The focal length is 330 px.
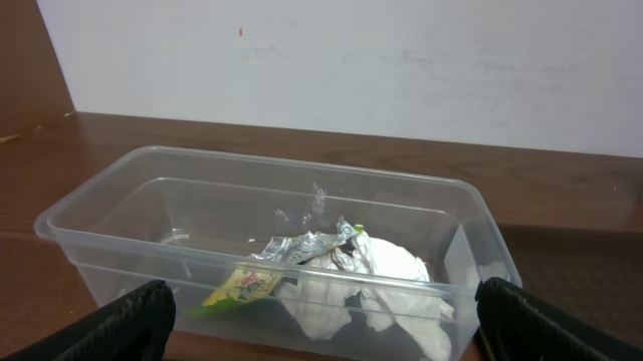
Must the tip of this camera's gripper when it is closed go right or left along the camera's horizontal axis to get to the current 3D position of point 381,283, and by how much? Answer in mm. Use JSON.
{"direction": "right", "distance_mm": 36}

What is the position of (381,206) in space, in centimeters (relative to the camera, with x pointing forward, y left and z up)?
(31.6, -5.6, -2.4)

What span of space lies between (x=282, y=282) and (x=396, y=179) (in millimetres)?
143

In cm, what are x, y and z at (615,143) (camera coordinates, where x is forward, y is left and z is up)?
(58.7, -53.1, 6.8)

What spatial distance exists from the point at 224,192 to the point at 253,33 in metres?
0.344

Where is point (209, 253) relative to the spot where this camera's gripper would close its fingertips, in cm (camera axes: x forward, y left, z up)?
(11.5, 7.3, -1.3)

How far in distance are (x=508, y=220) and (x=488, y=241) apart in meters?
0.210

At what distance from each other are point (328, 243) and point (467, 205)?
0.124 meters

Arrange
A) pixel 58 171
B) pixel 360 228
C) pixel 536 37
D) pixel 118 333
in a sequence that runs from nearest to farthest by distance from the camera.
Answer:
pixel 118 333 → pixel 360 228 → pixel 58 171 → pixel 536 37

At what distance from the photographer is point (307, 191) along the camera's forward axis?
1.056 ft

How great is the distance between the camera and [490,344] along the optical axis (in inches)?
3.55

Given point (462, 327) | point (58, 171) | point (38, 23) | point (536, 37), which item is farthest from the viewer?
point (38, 23)

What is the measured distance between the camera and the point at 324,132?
62.5 cm

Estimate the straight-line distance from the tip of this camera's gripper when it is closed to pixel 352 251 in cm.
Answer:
21.1

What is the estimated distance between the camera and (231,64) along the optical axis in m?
0.585

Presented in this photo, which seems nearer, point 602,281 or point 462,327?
point 462,327

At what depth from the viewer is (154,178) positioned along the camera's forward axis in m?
0.328

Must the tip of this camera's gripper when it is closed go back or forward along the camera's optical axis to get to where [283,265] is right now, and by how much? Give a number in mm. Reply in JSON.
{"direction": "forward", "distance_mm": 114}

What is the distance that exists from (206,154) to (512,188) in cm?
42.8

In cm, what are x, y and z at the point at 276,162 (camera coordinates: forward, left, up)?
(31.4, 4.5, 1.8)

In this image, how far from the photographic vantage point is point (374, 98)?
0.590 m

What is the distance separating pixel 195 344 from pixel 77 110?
0.641 m

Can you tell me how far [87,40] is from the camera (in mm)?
591

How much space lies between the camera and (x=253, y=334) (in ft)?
0.829

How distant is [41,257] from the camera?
31.9cm

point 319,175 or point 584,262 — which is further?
point 584,262

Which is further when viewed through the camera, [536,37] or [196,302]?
[536,37]
